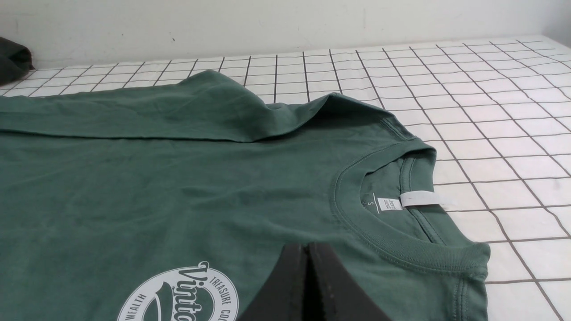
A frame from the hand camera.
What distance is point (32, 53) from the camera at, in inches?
29.1 in.

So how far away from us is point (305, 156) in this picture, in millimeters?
442 mm.

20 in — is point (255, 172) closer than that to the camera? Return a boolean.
True

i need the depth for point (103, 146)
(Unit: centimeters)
46.9 cm.

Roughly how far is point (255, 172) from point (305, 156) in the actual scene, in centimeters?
6.0 cm.

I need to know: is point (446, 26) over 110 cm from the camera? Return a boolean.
False

